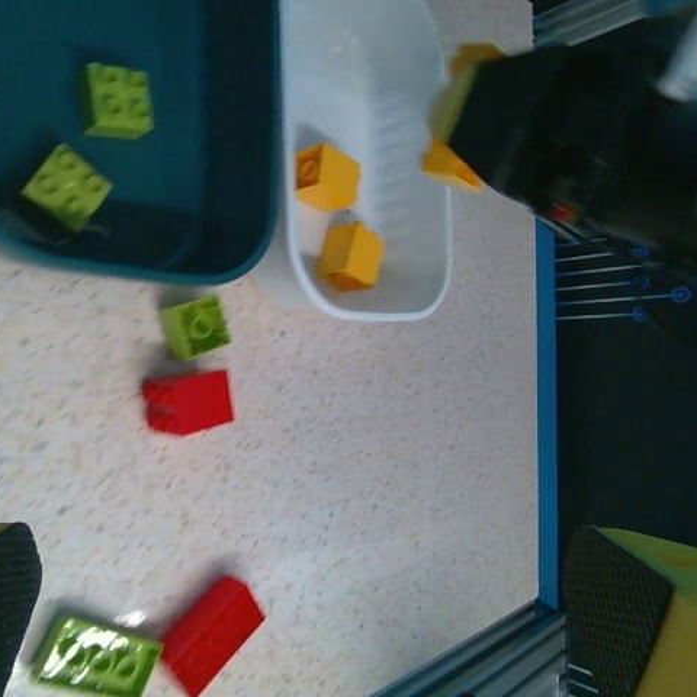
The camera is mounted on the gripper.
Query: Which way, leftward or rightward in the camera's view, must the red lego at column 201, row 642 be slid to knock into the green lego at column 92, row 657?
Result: Leftward.
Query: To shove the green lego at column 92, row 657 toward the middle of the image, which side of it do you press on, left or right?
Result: Left.
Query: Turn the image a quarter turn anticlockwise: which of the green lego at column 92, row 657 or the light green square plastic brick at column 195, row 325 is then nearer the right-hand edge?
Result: The green lego.
